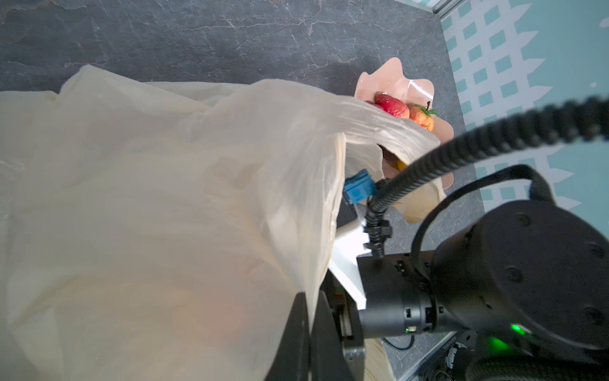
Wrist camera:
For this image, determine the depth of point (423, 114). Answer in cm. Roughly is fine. 40 cm
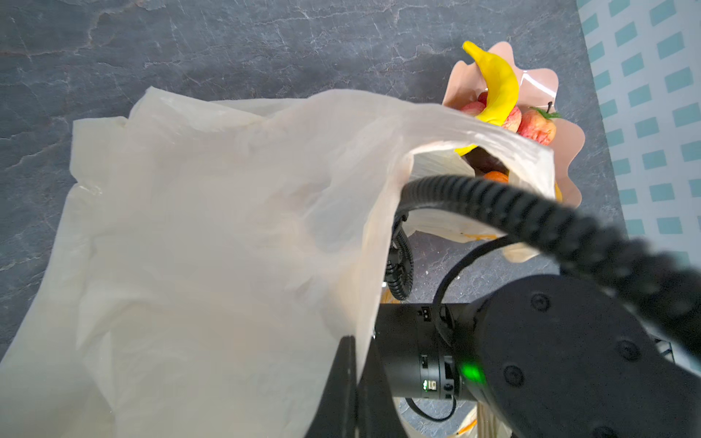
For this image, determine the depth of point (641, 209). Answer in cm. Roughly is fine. 50 cm
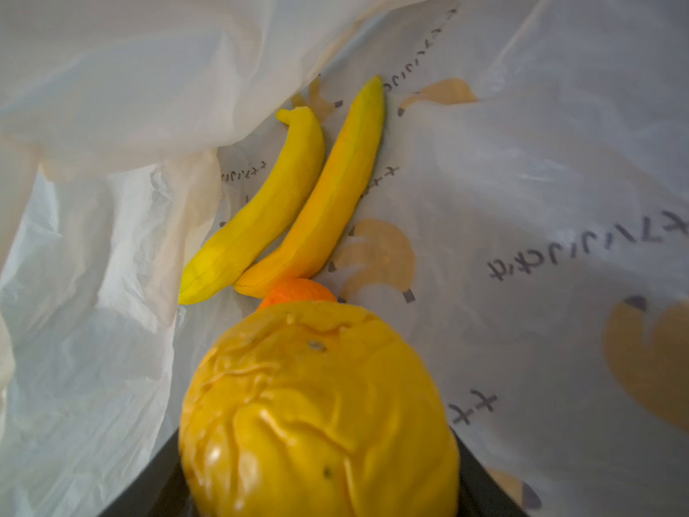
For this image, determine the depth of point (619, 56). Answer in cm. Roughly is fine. 16 cm
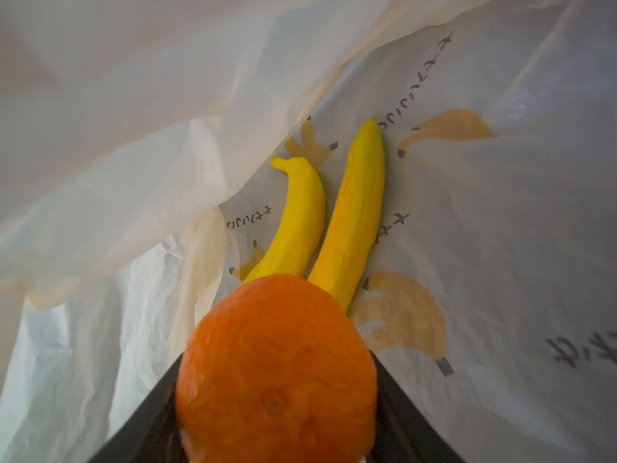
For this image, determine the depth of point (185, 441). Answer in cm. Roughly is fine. 7 cm
